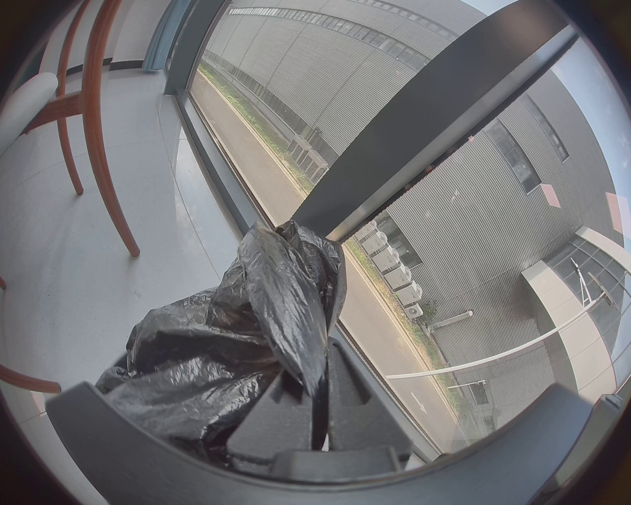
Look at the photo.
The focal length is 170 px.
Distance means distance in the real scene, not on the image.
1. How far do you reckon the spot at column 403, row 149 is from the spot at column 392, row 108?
~4.6 cm
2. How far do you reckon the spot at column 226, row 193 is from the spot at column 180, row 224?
~18.7 cm
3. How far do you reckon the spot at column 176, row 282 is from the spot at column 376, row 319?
~56.5 cm
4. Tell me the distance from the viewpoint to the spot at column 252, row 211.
~54.1 cm
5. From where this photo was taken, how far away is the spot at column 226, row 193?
~52.5 cm
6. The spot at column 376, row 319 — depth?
~48.5 cm
